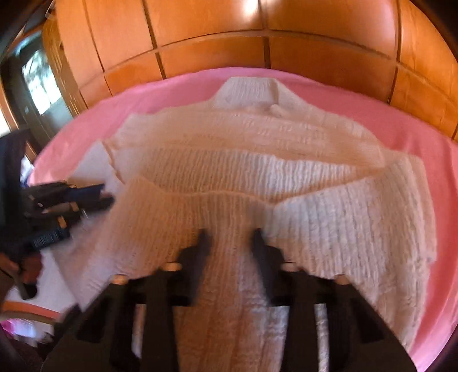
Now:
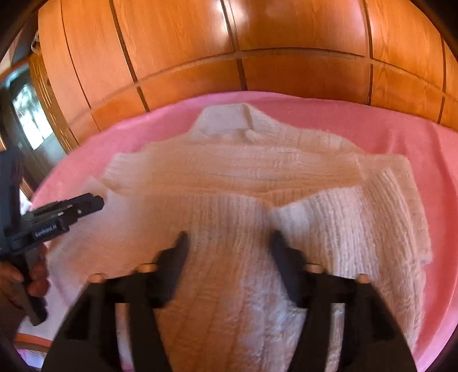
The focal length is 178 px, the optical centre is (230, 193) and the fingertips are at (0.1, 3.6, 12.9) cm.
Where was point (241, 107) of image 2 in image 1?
[268, 81]
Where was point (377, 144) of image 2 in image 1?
[394, 141]
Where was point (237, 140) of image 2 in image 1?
[262, 113]
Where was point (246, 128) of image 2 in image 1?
[272, 102]
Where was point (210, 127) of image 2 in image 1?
[235, 97]
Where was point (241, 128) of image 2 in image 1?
[266, 101]
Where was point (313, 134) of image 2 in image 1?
[338, 119]
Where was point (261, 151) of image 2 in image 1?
[288, 126]
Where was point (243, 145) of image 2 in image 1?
[269, 118]
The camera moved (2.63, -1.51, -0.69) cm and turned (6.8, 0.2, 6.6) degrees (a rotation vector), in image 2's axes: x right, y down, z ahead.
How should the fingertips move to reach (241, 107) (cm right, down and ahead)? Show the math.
Match in image 1: (268, 81)
Lens distortion: too large to triangulate
Depth by eye ≈ 25.0 cm
Right of the camera ≈ 1.6 cm
Down from the camera ≈ -13.2 cm
From the fingertips = (right, down, depth) − fingertips = (1.6, -13.2, 25.0) − (0.1, 3.6, 12.9) = (1.5, -16.8, 12.1) cm
Between the fingers? no
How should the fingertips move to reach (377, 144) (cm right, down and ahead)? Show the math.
Match in image 1: (394, 141)
Lens distortion: too large to triangulate
Depth by eye ≈ 20.3 cm
Right of the camera ≈ 23.4 cm
Down from the camera ≈ -7.7 cm
From the fingertips = (right, down, depth) − fingertips = (23.4, -7.7, 20.3) − (0.1, 3.6, 12.9) = (23.3, -11.3, 7.4) cm
Between the fingers? no
